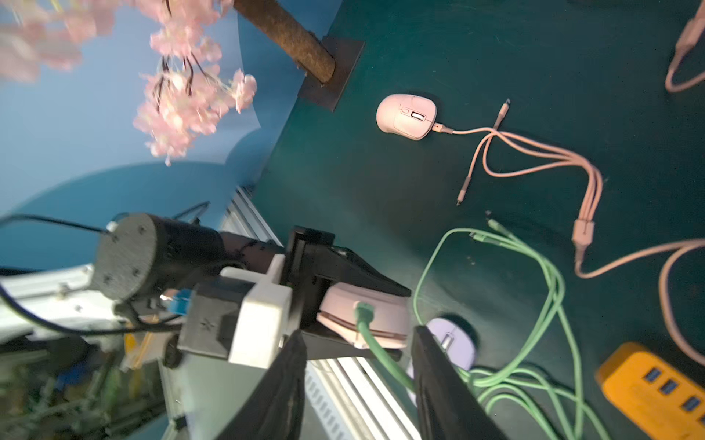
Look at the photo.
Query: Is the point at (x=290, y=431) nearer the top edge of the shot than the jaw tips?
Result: no
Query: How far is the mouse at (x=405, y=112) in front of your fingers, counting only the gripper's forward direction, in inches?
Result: 13.2
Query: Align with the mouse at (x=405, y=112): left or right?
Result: right
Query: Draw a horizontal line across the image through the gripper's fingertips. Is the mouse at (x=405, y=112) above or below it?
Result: above
